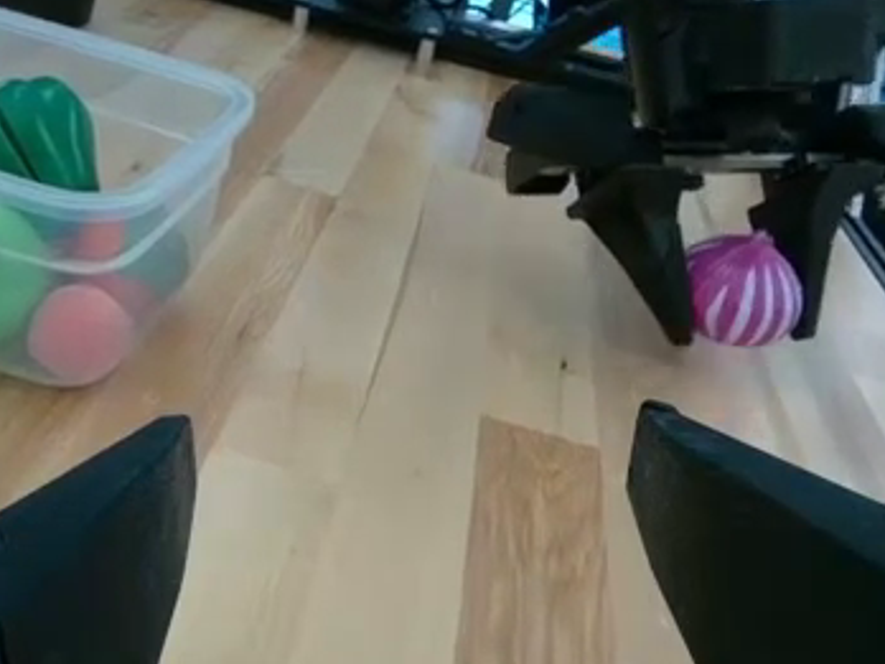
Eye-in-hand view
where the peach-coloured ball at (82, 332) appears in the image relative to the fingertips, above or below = Above.
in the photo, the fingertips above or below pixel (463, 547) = Above.
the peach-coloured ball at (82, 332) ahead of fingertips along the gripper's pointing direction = 146mm.
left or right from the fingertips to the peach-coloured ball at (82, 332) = Left.
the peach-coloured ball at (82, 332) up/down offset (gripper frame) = Down by 42mm.
